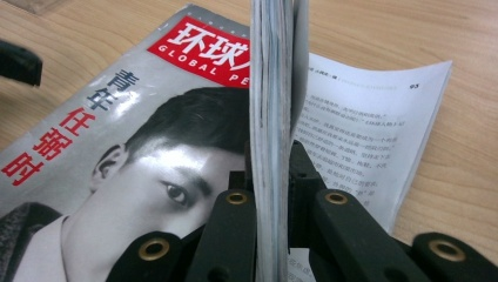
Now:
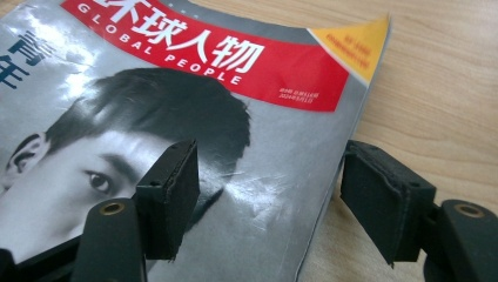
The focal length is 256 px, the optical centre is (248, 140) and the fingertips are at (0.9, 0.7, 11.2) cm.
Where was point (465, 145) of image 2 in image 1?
[471, 171]
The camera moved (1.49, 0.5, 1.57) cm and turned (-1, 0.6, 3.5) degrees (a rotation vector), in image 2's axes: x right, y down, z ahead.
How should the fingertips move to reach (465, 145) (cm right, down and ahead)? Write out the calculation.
Same point in image 1: (471, 171)
Lens distortion: small
Corrected for the turn = (471, 171) rotated by (1, -0.6, -3.5) degrees = (467, 153)
Parallax in y = 153 - 145 = 8 px, too small to triangulate
Depth by eye ~ 12.1 cm
Right of the camera = (x - centre x) * depth / focal length = (465 - 248) * 12.1 / 256 = 10.3 cm
Down from the camera = (y - centre y) * depth / focal length = (145 - 140) * 12.1 / 256 = 0.2 cm
From the fingertips = (right, down, depth) - fingertips = (10.3, 0.2, 12.1) - (0.9, 0.7, 11.2) = (9.4, -0.5, 0.9) cm
Between the fingers? no
